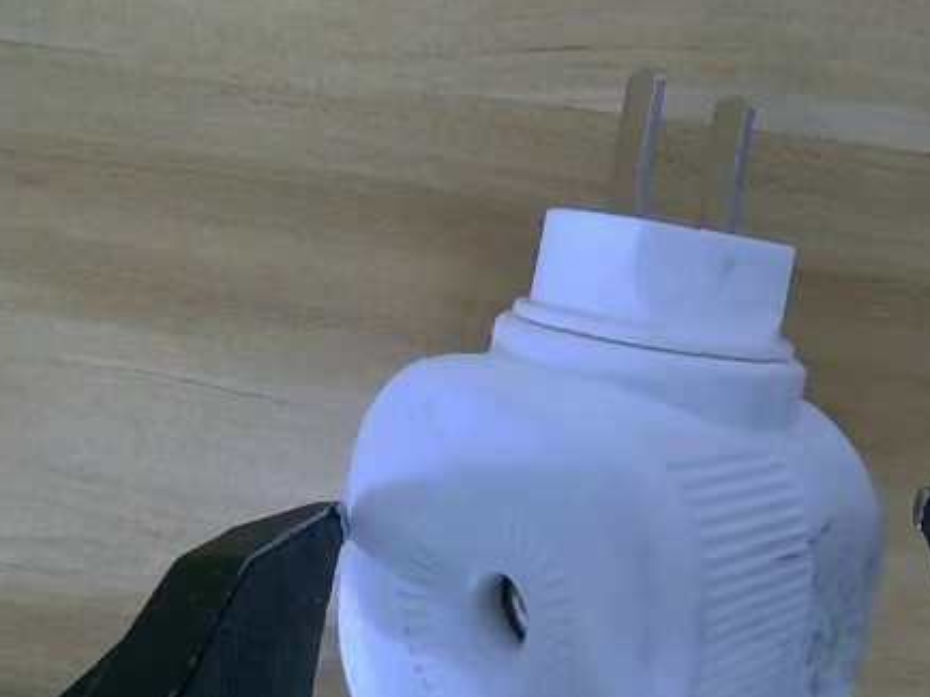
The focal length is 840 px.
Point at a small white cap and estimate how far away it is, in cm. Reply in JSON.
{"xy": [618, 277], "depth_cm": 8.3}
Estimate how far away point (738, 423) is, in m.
0.08
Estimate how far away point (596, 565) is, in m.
0.08
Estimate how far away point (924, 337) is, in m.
0.12
